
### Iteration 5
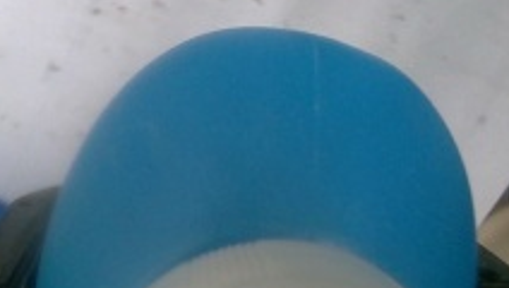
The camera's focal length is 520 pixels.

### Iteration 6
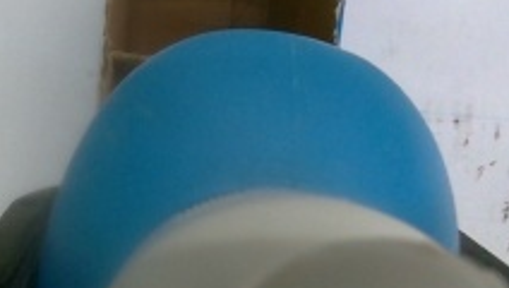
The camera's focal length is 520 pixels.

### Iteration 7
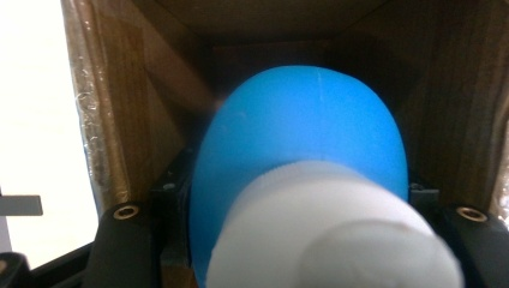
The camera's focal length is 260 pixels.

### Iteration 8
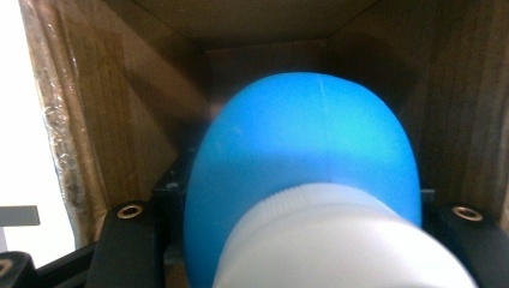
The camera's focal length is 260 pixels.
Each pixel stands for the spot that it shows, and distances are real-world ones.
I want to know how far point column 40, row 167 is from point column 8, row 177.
Approx. 3.5 centimeters.
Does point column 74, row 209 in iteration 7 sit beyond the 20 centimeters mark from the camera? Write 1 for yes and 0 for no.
1
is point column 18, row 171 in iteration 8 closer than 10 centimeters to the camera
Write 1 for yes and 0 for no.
0
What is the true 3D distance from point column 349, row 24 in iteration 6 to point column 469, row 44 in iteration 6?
Approx. 9.0 centimeters.
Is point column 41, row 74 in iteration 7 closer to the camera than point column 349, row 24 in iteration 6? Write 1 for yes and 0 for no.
1
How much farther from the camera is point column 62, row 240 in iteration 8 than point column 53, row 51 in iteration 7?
3.4 centimeters.
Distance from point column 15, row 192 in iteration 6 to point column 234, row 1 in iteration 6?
Approx. 21.5 centimeters.
